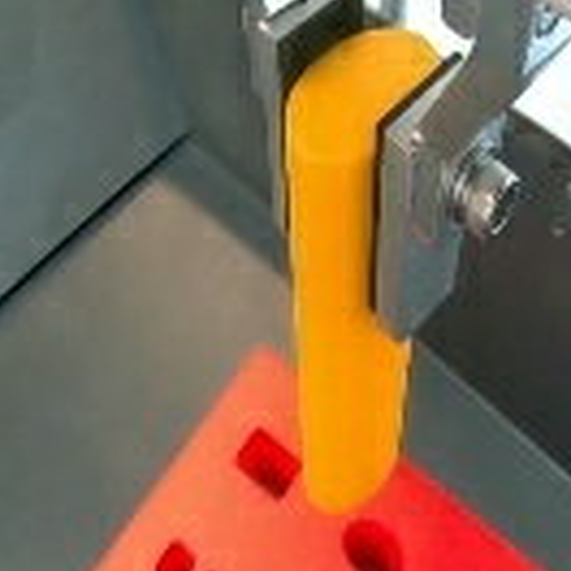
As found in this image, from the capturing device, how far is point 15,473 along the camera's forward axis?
46.0 centimetres

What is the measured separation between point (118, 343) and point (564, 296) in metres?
0.314

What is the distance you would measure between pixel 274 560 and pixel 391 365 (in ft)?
0.766

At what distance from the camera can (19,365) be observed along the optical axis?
504mm

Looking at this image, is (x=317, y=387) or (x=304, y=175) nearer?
(x=304, y=175)

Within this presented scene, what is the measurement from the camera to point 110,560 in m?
0.375

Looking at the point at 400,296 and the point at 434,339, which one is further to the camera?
the point at 434,339

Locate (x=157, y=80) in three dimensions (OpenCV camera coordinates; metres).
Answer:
(-0.110, -0.132, 0.610)

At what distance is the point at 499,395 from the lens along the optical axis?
46.7 centimetres

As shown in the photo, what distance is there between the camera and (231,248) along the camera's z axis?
55.2 centimetres

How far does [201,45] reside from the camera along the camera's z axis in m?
0.566

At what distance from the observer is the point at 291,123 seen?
0.129 metres

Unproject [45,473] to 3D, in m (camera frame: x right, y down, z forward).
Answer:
(-0.162, 0.096, 0.459)

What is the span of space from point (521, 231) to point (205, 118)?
28.7 centimetres

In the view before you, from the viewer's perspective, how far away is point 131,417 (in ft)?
1.570

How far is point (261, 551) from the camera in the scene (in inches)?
14.75

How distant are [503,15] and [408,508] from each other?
312 millimetres

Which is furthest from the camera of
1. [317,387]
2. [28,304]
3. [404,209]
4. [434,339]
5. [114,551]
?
[28,304]

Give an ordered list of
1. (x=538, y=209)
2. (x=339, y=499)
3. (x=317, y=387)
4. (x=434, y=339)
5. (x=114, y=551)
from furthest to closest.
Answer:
1. (x=434, y=339)
2. (x=538, y=209)
3. (x=114, y=551)
4. (x=339, y=499)
5. (x=317, y=387)

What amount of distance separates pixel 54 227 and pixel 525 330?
368mm

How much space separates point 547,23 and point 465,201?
24 mm

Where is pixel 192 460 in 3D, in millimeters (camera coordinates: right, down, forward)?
(-55, 79, 404)

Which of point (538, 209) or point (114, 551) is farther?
point (538, 209)
